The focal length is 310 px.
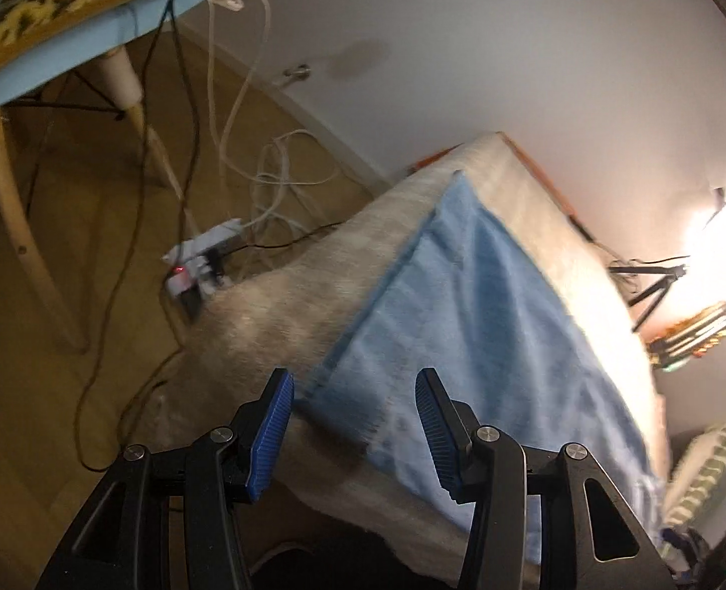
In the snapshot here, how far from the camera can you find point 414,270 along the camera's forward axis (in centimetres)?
16.8

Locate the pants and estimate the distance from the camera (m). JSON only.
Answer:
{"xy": [486, 323], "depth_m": 0.186}

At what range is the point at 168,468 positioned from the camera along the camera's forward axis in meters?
0.060

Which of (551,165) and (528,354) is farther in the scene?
(551,165)

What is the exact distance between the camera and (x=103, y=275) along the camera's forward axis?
36.9 cm

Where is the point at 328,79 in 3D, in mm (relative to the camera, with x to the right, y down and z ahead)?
(-81, -517, 618)

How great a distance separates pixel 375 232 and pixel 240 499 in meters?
0.159

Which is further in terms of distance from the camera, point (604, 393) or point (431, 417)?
point (604, 393)

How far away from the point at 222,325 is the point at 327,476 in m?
0.077

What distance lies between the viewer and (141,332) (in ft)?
1.237

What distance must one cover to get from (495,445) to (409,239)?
0.139 m

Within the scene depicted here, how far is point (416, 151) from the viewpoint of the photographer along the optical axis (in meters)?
0.634

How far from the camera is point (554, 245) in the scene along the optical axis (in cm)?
34.3

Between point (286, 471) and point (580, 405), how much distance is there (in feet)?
0.796

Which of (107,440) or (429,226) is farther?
(107,440)

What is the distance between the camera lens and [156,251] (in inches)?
16.90

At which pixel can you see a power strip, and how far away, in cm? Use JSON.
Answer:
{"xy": [200, 269], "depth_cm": 39.9}

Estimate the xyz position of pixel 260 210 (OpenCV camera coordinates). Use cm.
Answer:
(-19.3, -16.0, 55.7)

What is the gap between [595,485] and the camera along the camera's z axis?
5.1cm
